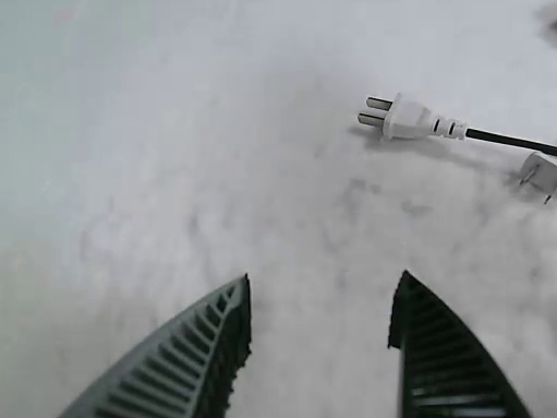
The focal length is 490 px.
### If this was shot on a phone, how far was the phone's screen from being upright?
58 deg

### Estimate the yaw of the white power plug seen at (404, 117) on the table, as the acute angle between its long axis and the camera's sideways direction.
31 deg

